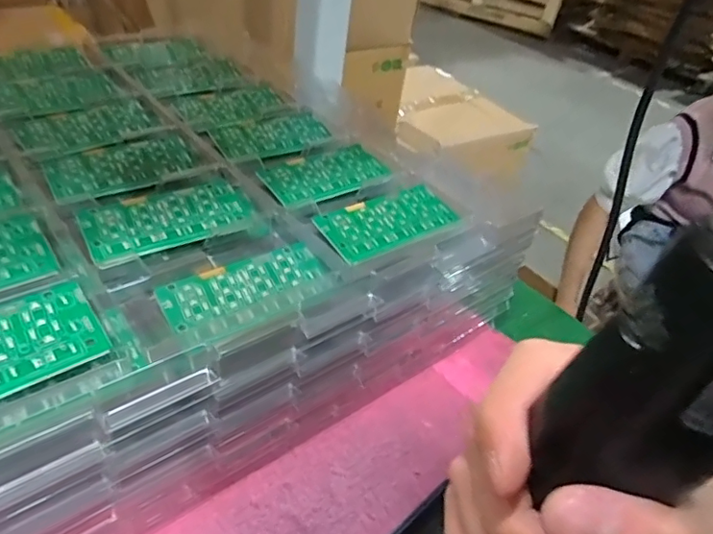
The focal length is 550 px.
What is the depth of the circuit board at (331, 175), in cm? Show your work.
Edge pixels: (268, 189), (383, 163)
Physical span ≈ 8.7 cm
Span in pixels = √((383 - 268)² + (189 - 163)²) = 118 px
Depth = focal length × physical span / span in pixels = 550 × 8.7 / 118 = 40.6 cm
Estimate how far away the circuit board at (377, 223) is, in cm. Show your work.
Edge pixels: (329, 242), (447, 205)
Physical span ≈ 8.2 cm
Span in pixels = √((447 - 329)² + (242 - 205)²) = 124 px
Depth = focal length × physical span / span in pixels = 550 × 8.2 / 124 = 36.4 cm
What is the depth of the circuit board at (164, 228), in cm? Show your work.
Edge pixels: (84, 240), (251, 202)
Physical span ≈ 10.5 cm
Span in pixels = √((251 - 84)² + (240 - 202)²) = 171 px
Depth = focal length × physical span / span in pixels = 550 × 10.5 / 171 = 33.8 cm
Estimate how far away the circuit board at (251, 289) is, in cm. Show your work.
Edge pixels: (165, 319), (327, 268)
Physical span ≈ 9.7 cm
Span in pixels = √((327 - 165)² + (319 - 268)²) = 170 px
Depth = focal length × physical span / span in pixels = 550 × 9.7 / 170 = 31.4 cm
